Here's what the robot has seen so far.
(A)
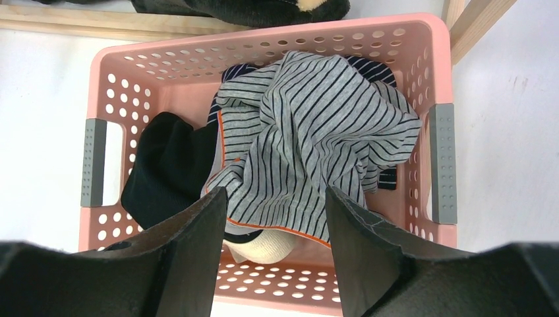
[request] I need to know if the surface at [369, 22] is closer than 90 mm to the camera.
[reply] No
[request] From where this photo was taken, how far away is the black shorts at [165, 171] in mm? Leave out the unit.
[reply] 229
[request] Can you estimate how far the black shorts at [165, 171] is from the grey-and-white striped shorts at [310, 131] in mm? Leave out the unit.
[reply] 125
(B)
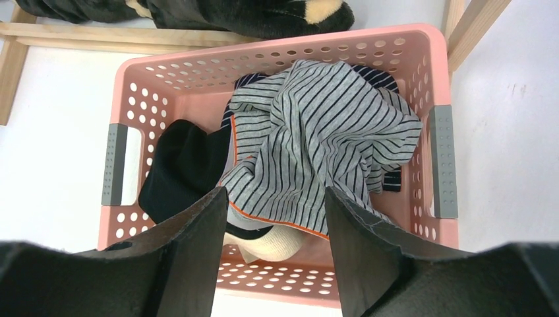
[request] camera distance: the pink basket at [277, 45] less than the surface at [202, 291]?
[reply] No
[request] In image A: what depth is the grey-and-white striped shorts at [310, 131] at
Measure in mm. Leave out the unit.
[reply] 175
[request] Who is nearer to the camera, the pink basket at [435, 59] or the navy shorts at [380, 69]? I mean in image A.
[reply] pink basket
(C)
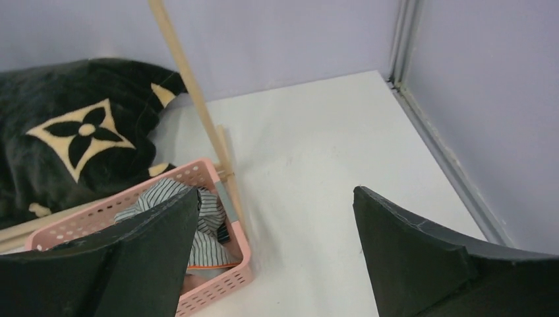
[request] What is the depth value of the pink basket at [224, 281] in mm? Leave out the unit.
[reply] 362
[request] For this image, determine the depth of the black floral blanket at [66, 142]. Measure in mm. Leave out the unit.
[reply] 430
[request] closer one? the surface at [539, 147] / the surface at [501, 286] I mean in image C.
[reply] surface at [501, 286]
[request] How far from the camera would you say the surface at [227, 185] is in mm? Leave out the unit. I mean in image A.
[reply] 175
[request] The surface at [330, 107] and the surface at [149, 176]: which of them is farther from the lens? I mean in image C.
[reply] surface at [330, 107]
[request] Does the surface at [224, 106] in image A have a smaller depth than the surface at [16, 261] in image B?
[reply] No
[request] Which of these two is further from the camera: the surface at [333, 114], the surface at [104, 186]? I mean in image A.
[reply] surface at [104, 186]
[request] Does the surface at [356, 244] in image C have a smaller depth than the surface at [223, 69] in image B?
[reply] No
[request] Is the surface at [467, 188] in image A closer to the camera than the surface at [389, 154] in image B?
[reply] No
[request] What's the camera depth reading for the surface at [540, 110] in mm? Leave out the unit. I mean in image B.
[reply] 256
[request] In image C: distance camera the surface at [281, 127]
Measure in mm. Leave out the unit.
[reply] 624
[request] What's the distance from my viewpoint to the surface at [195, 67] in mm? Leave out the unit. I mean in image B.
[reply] 284
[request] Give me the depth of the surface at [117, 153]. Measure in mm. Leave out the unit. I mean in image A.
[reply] 287
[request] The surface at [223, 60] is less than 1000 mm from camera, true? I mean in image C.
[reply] Yes
